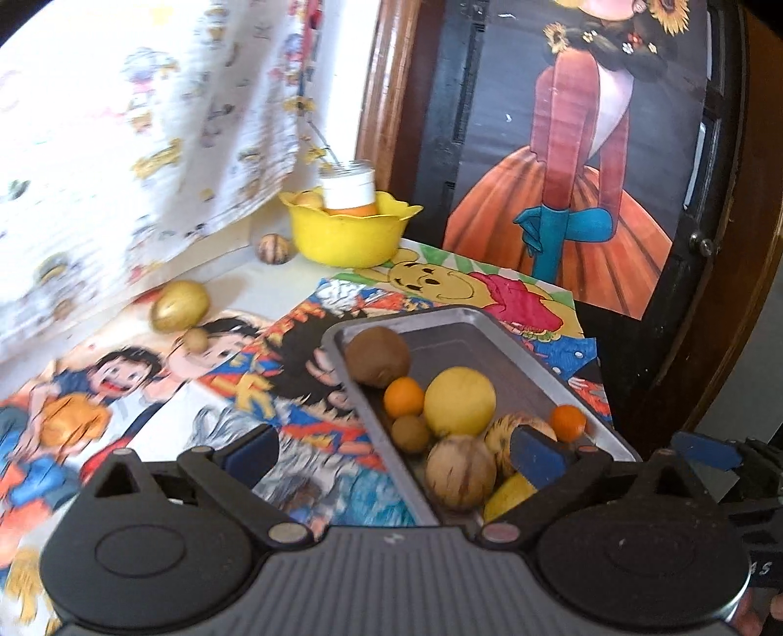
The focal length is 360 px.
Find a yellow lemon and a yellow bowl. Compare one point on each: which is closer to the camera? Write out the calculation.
Yellow lemon: pixel (459, 401), depth ≈ 25.8 cm
Yellow bowl: pixel (349, 230), depth ≈ 47.7 cm
Comparison: 25.8 < 47.7
Closer to the camera: yellow lemon
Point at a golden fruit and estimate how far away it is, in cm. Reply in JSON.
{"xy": [179, 306], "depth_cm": 31.8}
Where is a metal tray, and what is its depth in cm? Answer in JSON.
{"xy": [495, 337], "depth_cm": 40.5}
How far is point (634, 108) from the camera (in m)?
0.589
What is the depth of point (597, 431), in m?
0.289
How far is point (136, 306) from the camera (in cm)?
33.1
